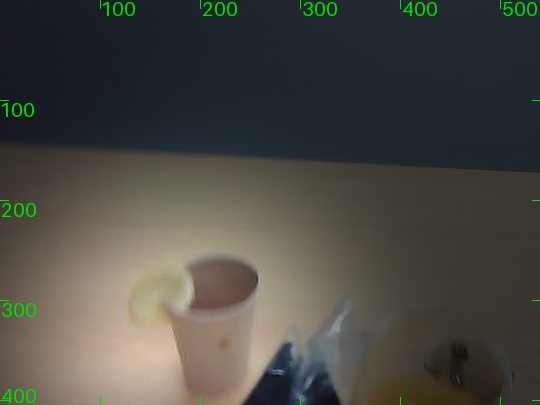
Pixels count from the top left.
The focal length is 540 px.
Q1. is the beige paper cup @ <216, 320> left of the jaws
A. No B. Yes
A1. B

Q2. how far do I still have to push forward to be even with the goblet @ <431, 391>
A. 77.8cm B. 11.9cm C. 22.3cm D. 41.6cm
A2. B

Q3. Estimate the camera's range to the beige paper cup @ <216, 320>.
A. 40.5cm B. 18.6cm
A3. A

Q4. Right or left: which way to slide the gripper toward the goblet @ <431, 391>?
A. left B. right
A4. B

